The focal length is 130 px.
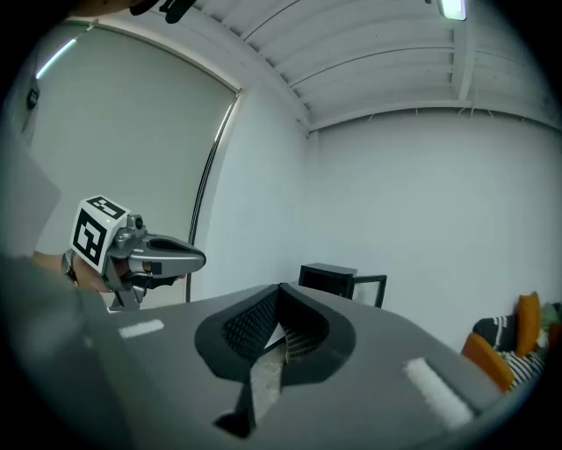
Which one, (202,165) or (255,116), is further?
(255,116)

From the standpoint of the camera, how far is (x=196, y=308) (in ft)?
0.20

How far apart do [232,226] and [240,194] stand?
0.22m

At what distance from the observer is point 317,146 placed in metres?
1.52

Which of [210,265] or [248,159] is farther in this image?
[248,159]

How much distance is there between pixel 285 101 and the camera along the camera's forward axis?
4.007 ft

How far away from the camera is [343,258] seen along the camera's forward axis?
1154 millimetres

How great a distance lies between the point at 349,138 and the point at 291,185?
92.2cm

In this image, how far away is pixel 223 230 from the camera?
0.77 metres

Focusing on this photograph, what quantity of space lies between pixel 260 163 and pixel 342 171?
0.89 metres

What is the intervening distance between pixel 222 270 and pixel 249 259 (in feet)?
0.71

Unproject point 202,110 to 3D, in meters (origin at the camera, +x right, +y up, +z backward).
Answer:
(-0.583, 0.822, -0.714)

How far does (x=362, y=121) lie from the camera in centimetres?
122.6

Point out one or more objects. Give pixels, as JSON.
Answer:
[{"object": "cabinet", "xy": [338, 280]}]

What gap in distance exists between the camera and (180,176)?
2.227 feet

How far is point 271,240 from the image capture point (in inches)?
43.13

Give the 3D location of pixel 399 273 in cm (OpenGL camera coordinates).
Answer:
(96.0, -41.9, -82.8)

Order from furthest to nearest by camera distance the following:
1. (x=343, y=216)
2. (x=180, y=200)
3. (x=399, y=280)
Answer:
(x=343, y=216), (x=399, y=280), (x=180, y=200)
